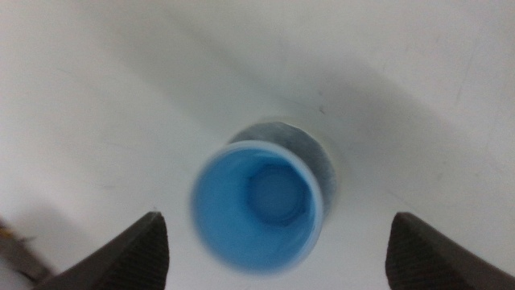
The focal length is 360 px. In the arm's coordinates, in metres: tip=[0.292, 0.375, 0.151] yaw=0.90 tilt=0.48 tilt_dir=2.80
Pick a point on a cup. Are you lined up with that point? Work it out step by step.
Cup: pixel (259, 204)
Spot straight below the gripper: (298, 213)
Gap right in the picture ≈ -0.026 m
Gap up in the picture ≈ 0.006 m
Picture right, in the arm's axes = (cos(yaw), sin(yaw)) = (cos(0.90), sin(0.90)) = (0.622, 0.783)
Picture up, in the arm's axes = (-sin(yaw), cos(yaw)) = (-0.783, 0.622)
Move = gap right · picture right + gap up · picture up = -0.026 · (0.622, 0.783) + 0.006 · (-0.783, 0.622) = (-0.021, -0.017) m
New position = tip + move = (0.292, 0.375) + (-0.021, -0.017) = (0.271, 0.358) m
Length of the move = √((-0.021)² + (-0.017)²) = 0.027 m
Lined up (within 0.02 m)? 0.027 ≥ 0.02, so no
